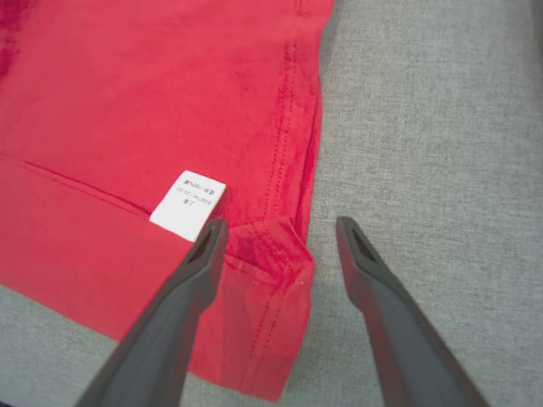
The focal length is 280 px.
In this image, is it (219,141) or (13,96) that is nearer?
(219,141)

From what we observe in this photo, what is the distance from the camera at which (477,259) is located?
0.128 metres

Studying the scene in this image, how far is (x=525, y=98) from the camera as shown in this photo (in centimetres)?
13.7

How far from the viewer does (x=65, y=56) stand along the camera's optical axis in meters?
0.172

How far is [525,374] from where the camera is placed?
0.396 feet

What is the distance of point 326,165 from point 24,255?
176mm

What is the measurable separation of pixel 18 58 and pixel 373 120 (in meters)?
0.233

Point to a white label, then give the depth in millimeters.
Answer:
[189, 205], 136 millimeters

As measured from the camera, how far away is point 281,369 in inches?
4.94

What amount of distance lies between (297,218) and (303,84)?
0.225ft

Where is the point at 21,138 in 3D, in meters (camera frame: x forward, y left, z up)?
(0.168, 0.156, 0.040)

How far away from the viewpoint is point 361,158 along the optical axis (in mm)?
142

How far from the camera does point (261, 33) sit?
0.154 meters

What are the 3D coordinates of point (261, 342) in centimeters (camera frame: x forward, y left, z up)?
(12.6, 0.5, -6.3)

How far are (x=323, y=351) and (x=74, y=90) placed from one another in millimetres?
205

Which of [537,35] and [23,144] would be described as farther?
[23,144]

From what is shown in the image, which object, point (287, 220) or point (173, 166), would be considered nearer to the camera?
point (287, 220)

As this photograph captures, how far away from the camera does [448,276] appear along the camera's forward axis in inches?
5.09
